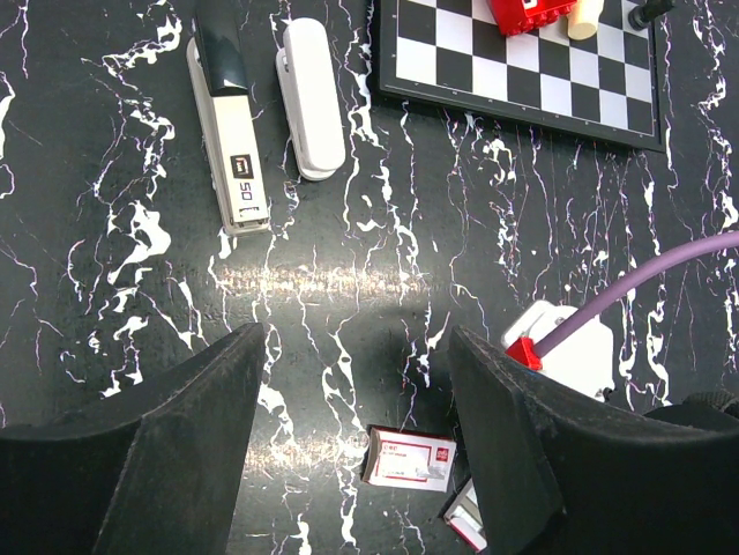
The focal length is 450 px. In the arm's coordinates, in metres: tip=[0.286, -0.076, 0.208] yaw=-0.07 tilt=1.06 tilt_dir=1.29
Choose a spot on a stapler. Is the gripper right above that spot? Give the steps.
Stapler: pixel (231, 139)
Spot straight below the gripper: (265, 342)
Gap right in the image ≈ -0.034 m
Gap up in the image ≈ 0.129 m
Image right, in the arm's axes = (cos(yaw), sin(yaw)) = (cos(-0.07), sin(-0.07)) = (0.998, -0.070)
Image up, in the arm's axes = (-sin(yaw), cos(yaw)) = (0.070, 0.998)
Move = gap right × image right + gap up × image up = -0.034 × (0.998, -0.070) + 0.129 × (0.070, 0.998) = (-0.025, 0.131) m
Goal = tip + move = (0.286, -0.076) + (-0.025, 0.131) = (0.261, 0.055) m
Distance to move = √((-0.025)² + 0.131²) = 0.133 m
Lined up (within 0.02 m)? 0.133 ≥ 0.02, so no
